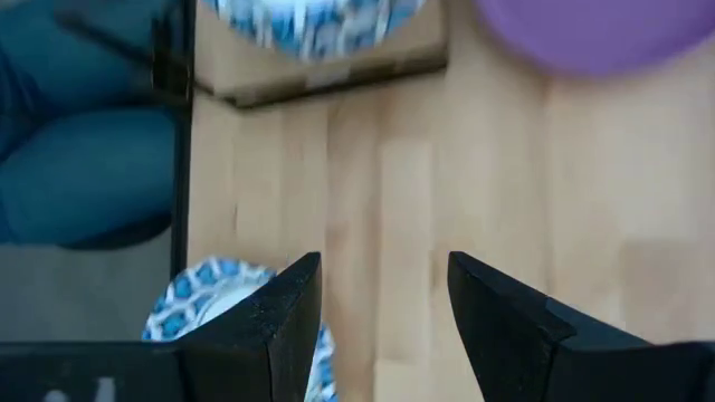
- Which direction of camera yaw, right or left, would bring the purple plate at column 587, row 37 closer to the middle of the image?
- right
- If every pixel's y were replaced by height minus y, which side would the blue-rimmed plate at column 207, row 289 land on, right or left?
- left
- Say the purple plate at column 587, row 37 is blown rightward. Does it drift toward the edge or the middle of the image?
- the edge
